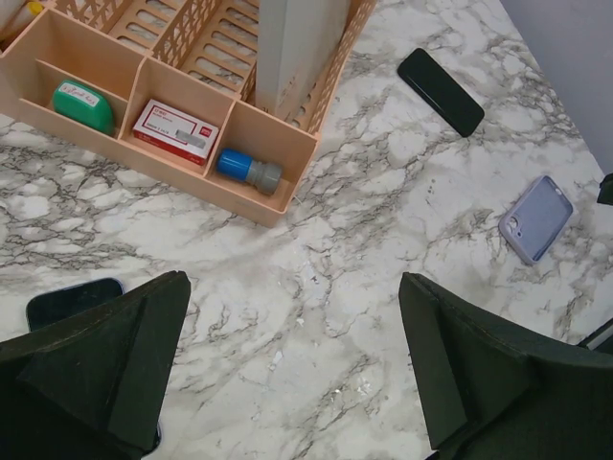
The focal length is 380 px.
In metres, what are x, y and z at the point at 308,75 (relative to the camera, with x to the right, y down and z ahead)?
(-0.001, -0.178, 0.419)

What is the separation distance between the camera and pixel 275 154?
1.235 ft

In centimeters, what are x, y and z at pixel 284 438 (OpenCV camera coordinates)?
(-2.2, 18.4, 33.6)

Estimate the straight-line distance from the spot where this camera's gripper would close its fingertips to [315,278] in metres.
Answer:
0.250

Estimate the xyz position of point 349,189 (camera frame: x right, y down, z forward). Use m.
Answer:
(0.047, -0.054, 0.449)

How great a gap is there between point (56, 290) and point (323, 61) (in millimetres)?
376

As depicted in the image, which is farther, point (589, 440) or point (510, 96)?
point (510, 96)

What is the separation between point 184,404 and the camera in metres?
0.317

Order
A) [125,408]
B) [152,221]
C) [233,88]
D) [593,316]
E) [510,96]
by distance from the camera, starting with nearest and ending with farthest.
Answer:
[125,408]
[152,221]
[233,88]
[593,316]
[510,96]

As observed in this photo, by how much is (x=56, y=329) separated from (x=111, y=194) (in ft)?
0.983

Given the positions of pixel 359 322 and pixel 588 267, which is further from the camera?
pixel 588 267

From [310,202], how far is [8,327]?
294mm

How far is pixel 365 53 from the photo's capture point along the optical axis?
537 millimetres

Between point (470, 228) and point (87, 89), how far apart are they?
0.455m

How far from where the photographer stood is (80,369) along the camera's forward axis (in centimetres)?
8.0

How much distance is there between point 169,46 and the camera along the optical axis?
0.355 m

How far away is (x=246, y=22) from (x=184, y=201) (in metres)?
0.259

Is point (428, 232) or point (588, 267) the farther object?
point (588, 267)

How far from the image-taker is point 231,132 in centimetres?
36.4

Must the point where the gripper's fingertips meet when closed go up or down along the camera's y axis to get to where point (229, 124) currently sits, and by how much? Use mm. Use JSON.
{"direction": "up", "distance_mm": 120}

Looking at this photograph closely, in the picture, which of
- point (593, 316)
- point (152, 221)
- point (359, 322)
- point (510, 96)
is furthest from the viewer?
point (510, 96)

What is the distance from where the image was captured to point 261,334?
359 millimetres

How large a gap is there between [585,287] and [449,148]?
0.283m

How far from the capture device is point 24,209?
0.323 meters

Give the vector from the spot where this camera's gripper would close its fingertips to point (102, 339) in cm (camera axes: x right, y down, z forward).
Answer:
(-4.3, 0.6, -6.0)

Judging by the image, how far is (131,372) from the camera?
0.338ft

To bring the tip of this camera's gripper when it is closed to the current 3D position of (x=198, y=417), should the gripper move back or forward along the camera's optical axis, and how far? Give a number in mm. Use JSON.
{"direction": "forward", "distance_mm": 169}
